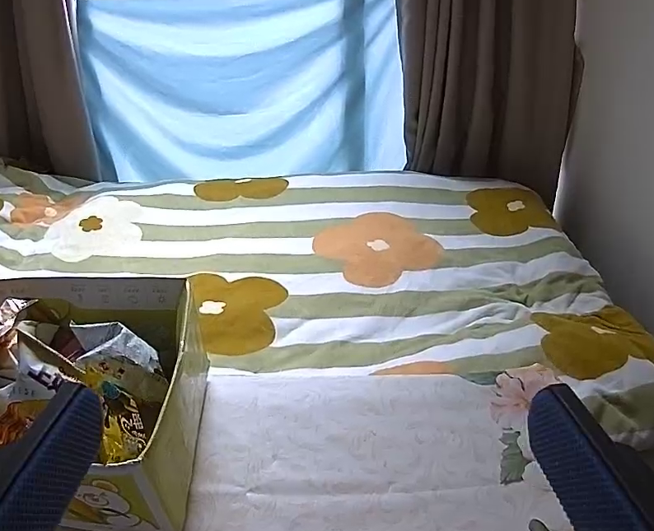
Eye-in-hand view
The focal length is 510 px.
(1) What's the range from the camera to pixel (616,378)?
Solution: 677 millimeters
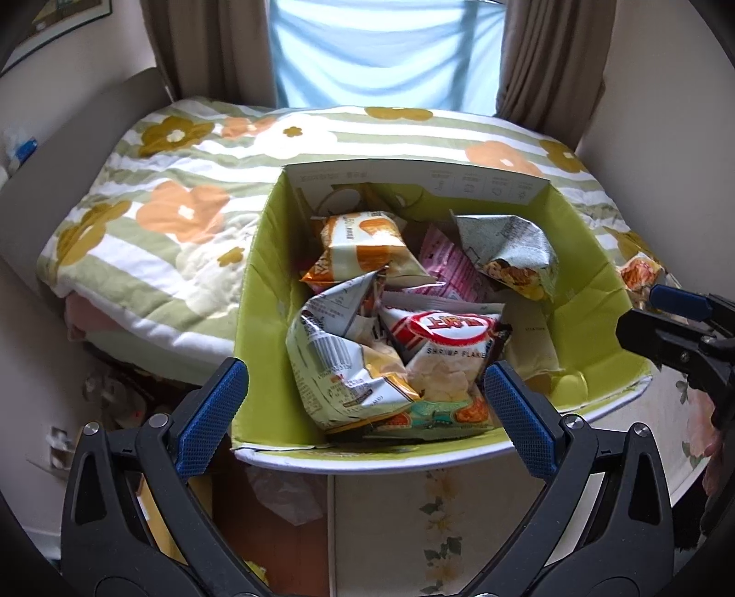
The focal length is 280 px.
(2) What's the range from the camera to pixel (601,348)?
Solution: 195 millimeters
